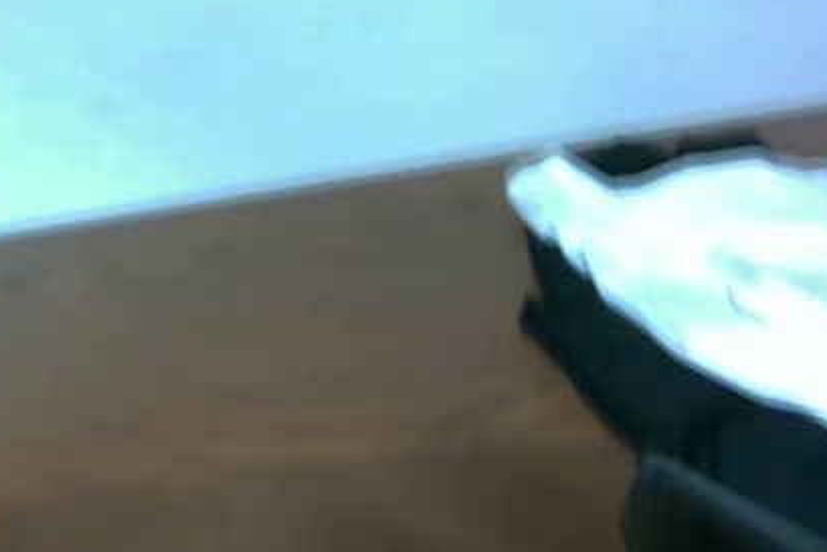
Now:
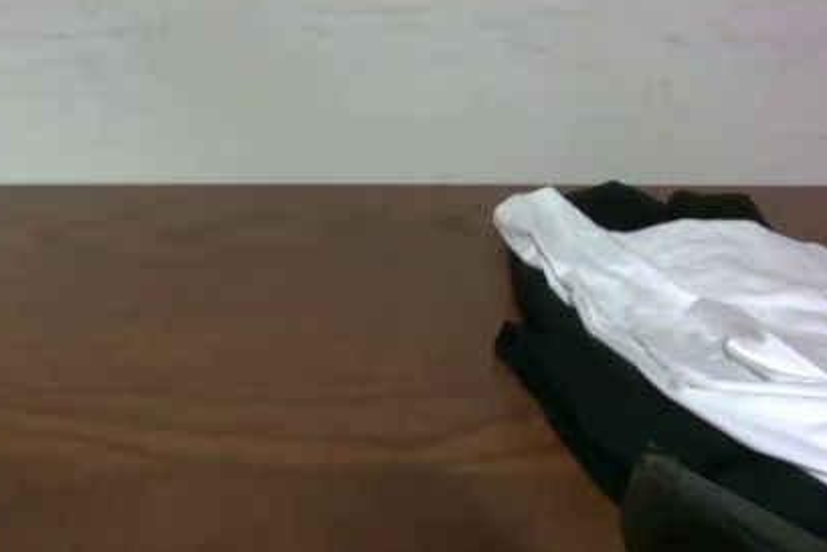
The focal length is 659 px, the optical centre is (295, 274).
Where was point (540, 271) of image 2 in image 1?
[555, 246]
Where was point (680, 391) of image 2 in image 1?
[690, 350]
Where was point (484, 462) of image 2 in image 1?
[519, 435]
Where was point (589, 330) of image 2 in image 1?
[604, 299]
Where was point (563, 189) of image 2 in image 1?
[571, 149]
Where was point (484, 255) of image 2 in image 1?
[503, 230]
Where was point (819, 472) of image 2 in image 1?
[821, 417]
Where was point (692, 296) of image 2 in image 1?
[699, 250]
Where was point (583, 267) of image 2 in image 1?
[595, 236]
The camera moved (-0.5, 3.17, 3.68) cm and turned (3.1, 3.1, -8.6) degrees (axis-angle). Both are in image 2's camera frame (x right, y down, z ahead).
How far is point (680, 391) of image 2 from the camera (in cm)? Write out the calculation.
Match in image 1: (690, 350)
Lens distortion: small
With the camera's turn undone = (690, 350) rotated by (-3.1, -3.1, 8.6) degrees = (629, 438)
Shift in x = 629 − 680 = -51 px
Pixels from centre = 629 − 295 = 334 px
Depth = (focal length × move right − pixels from centre × move ahead) / shift = (659 × (-0.5) − 334 × 3.68) / (-51) = (-329.5 − 1229.12) / (-51) = -1558.62 / (-51) = 30.6 cm
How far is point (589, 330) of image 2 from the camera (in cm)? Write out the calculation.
Match in image 1: (604, 299)
Lens distortion: small
With the camera's turn undone = (604, 299) rotated by (-3.1, -3.1, 8.6) degrees = (554, 376)
Shift in y = 376 − 330 = 46 px
Pixels from centre = 376 − 274 = 102 px
Depth = (focal length × move down − pixels from centre × move ahead) / shift = (659 × 3.17 − 102 × 3.68) / 46 = (2089.03 − 375.36) / 46 = 1713.67 / 46 = 37.3 cm
